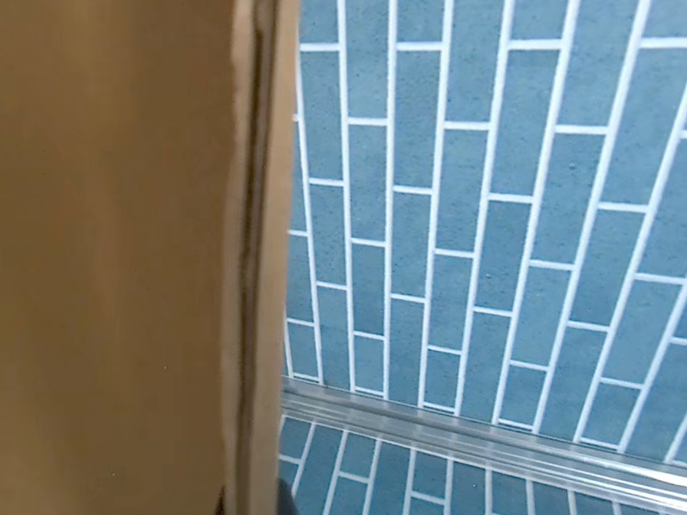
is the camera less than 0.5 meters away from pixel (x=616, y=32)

Yes.

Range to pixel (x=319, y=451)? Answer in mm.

Approx. 669 millimeters.

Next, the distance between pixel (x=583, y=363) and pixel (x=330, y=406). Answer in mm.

Approx. 286 millimeters.

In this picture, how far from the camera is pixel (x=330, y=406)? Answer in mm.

Approx. 690 millimeters.

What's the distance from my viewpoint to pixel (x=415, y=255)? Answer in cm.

Approx. 54.7 centimeters.

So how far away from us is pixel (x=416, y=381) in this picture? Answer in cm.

Approx. 65.6 centimeters.

